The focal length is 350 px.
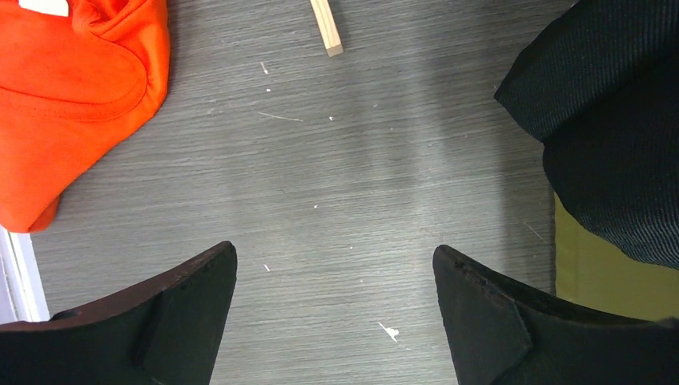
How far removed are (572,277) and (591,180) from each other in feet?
0.510

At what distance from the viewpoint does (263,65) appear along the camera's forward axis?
0.915 ft

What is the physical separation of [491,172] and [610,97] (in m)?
0.169

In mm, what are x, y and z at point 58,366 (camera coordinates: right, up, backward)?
(-43, -26, -53)

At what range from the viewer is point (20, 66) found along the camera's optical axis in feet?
0.823

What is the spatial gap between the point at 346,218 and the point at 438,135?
100 mm

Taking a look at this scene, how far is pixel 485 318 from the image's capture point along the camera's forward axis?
3.76 inches

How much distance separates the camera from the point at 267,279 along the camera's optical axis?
30.4 cm

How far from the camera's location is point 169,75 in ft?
0.939

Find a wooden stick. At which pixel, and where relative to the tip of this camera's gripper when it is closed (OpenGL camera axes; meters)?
(327, 28), offset (-0.006, 0.139, -0.102)

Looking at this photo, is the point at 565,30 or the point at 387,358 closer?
the point at 565,30

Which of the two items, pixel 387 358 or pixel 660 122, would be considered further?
pixel 387 358

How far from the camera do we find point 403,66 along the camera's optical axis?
0.885 feet

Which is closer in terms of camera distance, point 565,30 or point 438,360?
point 565,30

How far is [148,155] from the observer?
298 millimetres

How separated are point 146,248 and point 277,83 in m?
0.188

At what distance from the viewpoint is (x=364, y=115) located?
277mm

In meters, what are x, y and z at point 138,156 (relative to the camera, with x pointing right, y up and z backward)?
(-0.174, 0.034, -0.299)
